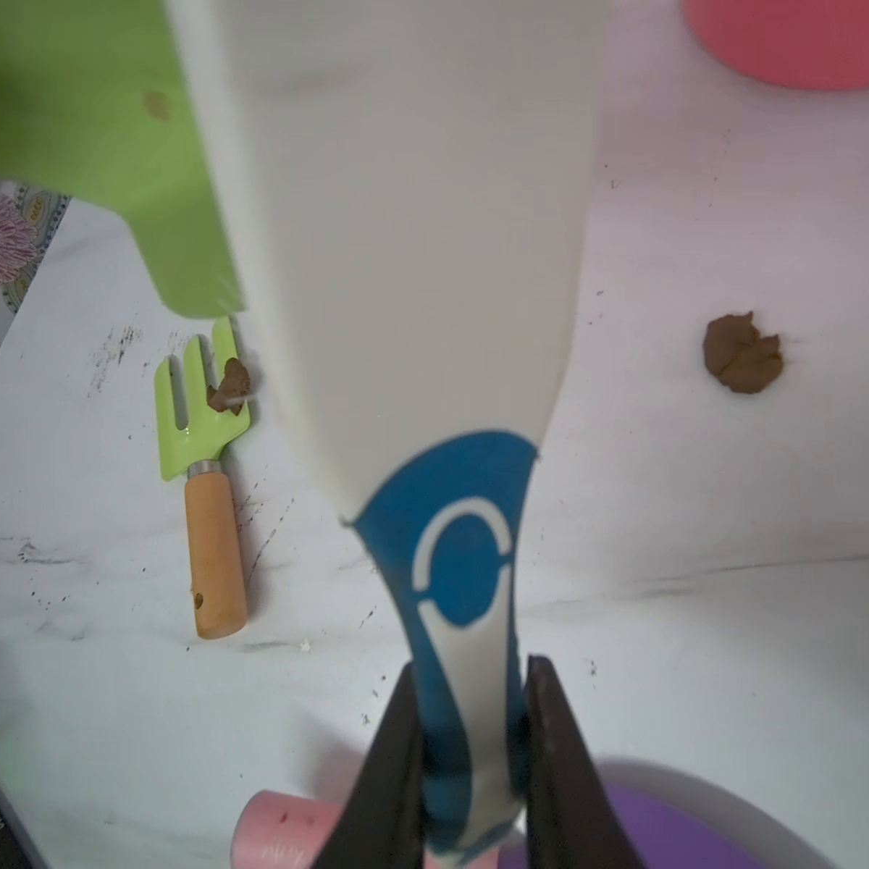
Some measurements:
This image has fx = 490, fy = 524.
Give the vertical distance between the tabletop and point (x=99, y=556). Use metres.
0.000 metres.
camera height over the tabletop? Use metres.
0.205 metres.
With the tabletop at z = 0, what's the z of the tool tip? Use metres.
0.107 metres.
